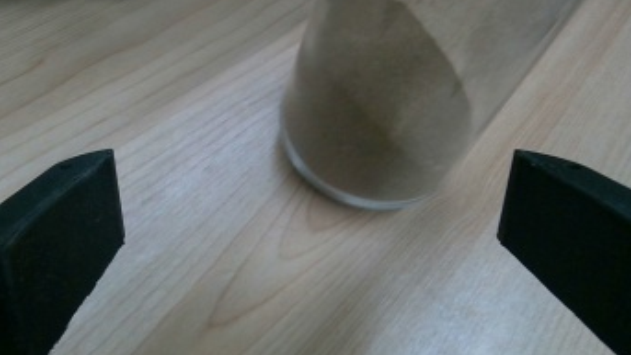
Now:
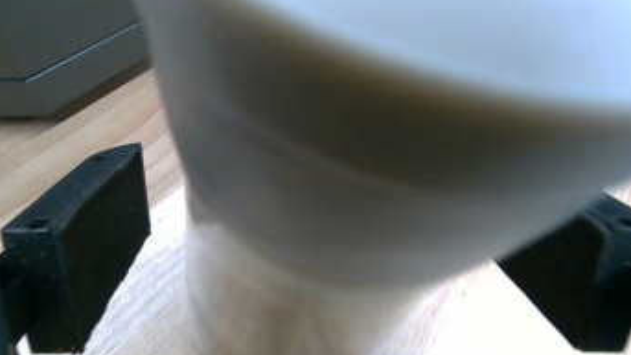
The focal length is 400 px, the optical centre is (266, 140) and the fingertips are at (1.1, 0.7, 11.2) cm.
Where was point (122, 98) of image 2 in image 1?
out of view
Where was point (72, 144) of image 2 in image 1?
[157, 9]
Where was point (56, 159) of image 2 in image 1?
[142, 21]
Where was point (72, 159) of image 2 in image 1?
[157, 22]
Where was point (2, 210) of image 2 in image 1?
[100, 56]
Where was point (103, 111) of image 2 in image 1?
out of view
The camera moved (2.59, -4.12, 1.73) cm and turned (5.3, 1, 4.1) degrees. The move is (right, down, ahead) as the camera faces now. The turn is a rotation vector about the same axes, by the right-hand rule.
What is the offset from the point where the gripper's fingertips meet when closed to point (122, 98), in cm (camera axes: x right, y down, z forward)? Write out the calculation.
In image 1: out of view, so can't triangulate
Depth by eye ≈ 19.0 cm
Right of the camera = (x - centre x) · depth / focal length = (122 - 266) · 19.0 / 400 = -6.8 cm
Down from the camera = (y - centre y) · depth / focal length = (98 - 140) · 19.0 / 400 = -2.0 cm
Offset = (right, down, depth) - fingertips = (-6.8, -2.0, 19.0) - (1.1, 0.7, 11.2) = (-7.9, -2.7, 7.8) cm
Between the fingers? no
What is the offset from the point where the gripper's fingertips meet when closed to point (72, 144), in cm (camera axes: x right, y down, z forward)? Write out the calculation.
In image 1: (157, 9)
Lens distortion: small
Corrected for the turn = (157, 9) rotated by (-5.3, -1, -4.1) degrees = (145, 56)
Shift in y = 56 - 144 = -88 px
Pixels from centre = 56 - 140 = -84 px
Depth = (focal length · move down - pixels from centre · move ahead) / shift = (400 · (-4.12) - (-84) · 1.73) / (-88) = (-1648 - (-145.32)) / (-88) = -1502.68 / (-88) = 17.1 cm
Right of the camera = (x - centre x) · depth / focal length = (72 - 266) · 17.1 / 400 = -8.3 cm
Down from the camera = (y - centre y) · depth / focal length = (144 - 140) · 17.1 / 400 = 0.2 cm
Offset = (right, down, depth) - fingertips = (-8.3, 0.2, 17.1) - (1.1, 0.7, 11.2) = (-9.4, -0.5, 5.9) cm
Between the fingers? no
